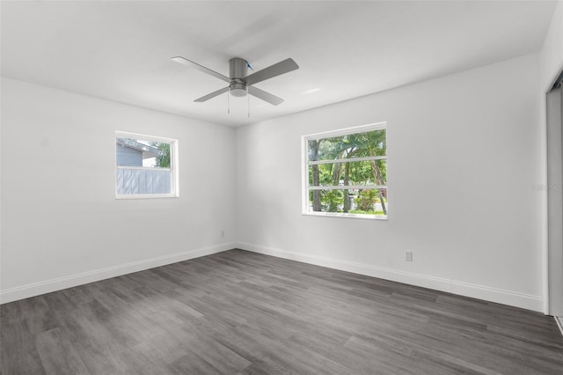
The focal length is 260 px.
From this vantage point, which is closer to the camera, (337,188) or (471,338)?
(471,338)

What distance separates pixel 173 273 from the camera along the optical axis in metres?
4.03

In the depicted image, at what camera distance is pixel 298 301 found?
2.97 m

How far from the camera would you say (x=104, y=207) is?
382 centimetres

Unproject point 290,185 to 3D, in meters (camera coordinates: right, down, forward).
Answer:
(0.17, -0.04, 4.78)

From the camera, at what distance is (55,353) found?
2078 millimetres

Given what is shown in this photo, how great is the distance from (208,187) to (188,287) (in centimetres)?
223

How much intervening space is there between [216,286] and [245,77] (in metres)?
2.62

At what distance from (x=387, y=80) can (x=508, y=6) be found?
1.36 meters

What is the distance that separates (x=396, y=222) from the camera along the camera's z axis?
3.57 m

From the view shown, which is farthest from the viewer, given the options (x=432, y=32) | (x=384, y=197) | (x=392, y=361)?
(x=384, y=197)

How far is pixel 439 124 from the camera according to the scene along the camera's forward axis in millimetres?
3225

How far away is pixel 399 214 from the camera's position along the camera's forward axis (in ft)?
11.6

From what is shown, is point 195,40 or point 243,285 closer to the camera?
point 195,40

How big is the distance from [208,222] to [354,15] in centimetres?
427

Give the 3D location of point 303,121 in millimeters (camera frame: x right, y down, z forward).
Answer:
(383, -1180, 4602)

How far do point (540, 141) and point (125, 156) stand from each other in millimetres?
5371

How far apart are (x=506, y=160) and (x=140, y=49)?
3975 millimetres

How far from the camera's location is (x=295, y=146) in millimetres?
4723

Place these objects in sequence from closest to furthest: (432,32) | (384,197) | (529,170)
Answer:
(432,32) < (529,170) < (384,197)

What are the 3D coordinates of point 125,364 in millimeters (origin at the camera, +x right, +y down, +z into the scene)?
(-1152, 1308, 1911)

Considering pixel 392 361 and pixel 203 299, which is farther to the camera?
pixel 203 299

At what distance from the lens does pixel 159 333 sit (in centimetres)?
234
